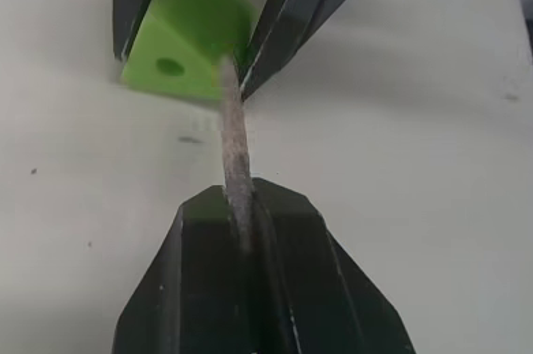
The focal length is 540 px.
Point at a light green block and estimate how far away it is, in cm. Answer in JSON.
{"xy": [196, 22], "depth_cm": 13.0}
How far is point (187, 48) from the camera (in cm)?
12.8
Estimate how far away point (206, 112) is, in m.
0.145
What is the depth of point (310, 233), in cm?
7.2
